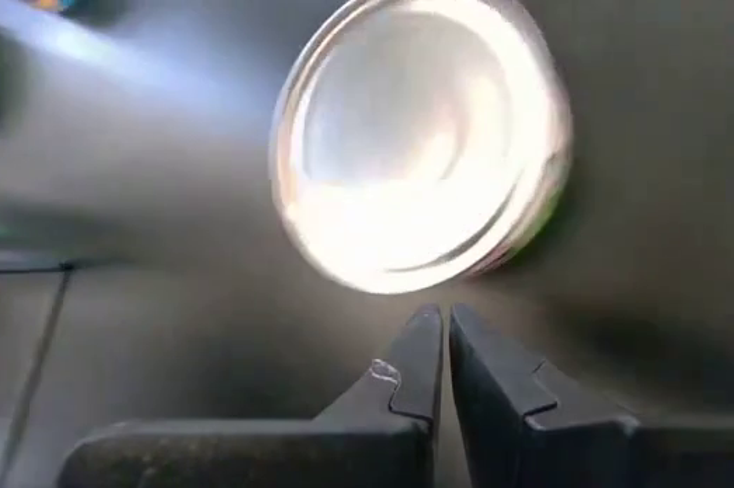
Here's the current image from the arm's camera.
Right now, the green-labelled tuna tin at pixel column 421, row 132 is 5.5 centimetres from the gripper tips.
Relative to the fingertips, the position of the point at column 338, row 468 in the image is lower.
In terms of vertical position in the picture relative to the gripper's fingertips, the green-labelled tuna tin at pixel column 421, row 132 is further up.
